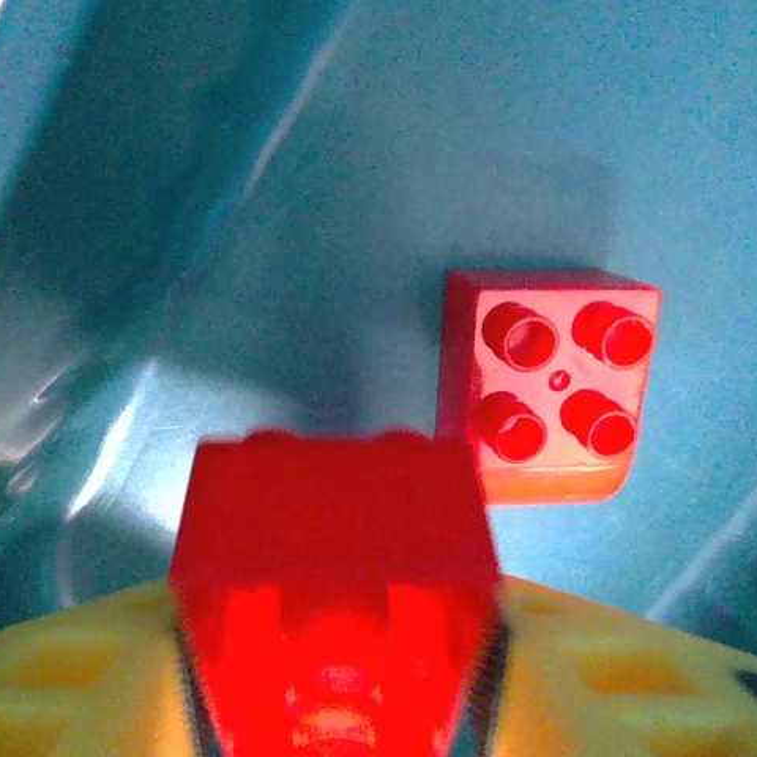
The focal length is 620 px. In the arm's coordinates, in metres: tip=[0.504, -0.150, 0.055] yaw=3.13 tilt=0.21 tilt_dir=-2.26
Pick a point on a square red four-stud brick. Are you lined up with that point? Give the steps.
Square red four-stud brick: at (554, 387)
Spot straight below the gripper: (342, 603)
Error right in the image ≈ 0.039 m
Error up in the image ≈ 0.027 m
Image right, in the arm's axes = (cos(yaw), sin(yaw)) = (cos(3.13), sin(3.13)) = (-1.000, 0.012)
Image up, in the arm's axes = (-sin(yaw), cos(yaw)) = (-0.012, -1.000)
Move = error right × image right + error up × image up = 0.039 × (-1.000, 0.012) + 0.027 × (-0.012, -1.000) = (-0.039, -0.027) m
Target = tip + move = (0.504, -0.150) + (-0.039, -0.027) = (0.465, -0.177) m
Distance to move = √((-0.039)² + (-0.027)²) = 0.047 m
Lined up (within 0.02 m)? 0.047 ≥ 0.02, so no
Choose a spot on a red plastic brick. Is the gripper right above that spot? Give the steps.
Red plastic brick: at (331, 538)
Spot straight below the gripper: (342, 603)
Error right in the image ≈ -0.003 m
Error up in the image ≈ 0.022 m
Image right, in the arm's axes = (cos(yaw), sin(yaw)) = (cos(3.13), sin(3.13)) = (-1.000, 0.012)
Image up, in the arm's axes = (-sin(yaw), cos(yaw)) = (-0.012, -1.000)
Move = error right × image right + error up × image up = -0.003 × (-1.000, 0.012) + 0.022 × (-0.012, -1.000) = (0.003, -0.022) m
Target = tip + move = (0.504, -0.150) + (0.003, -0.022) = (0.507, -0.172) m
Distance to move = √(0.003² + (-0.022)²) = 0.022 m
Lined up (within 0.02 m)? 0.022 ≥ 0.02, so no
